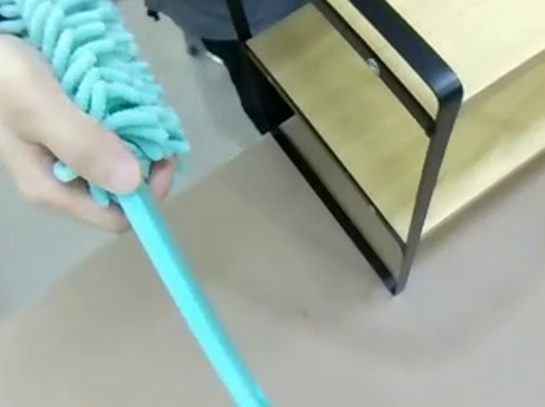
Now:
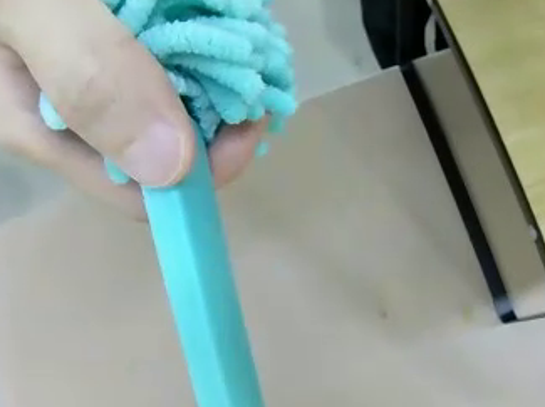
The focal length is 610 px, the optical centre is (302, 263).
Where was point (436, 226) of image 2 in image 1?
[327, 241]
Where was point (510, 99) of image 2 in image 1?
[335, 128]
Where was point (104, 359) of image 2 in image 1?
out of view
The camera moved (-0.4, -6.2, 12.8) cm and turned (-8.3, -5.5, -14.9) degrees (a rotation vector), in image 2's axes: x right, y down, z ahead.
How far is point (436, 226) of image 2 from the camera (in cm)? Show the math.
Match in image 1: (327, 241)
Lens distortion: small
With the camera's turn undone = (327, 241) rotated by (8.3, 5.5, 14.9) degrees = (403, 167)
Parallax in y = 167 - 226 = -59 px
Pixels from centre = 167 - 263 = -96 px
Depth = (focal length * move down - pixels from centre * move ahead) / parallax = (610 * (-6.2) - (-96) * 12.8) / (-59) = (-3782 - (-1228.8)) / (-59) = -2553.2 / (-59) = 43.3 cm
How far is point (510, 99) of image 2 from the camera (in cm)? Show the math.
Match in image 1: (335, 128)
Lens distortion: too large to triangulate
Depth by eye ~ 26.5 cm
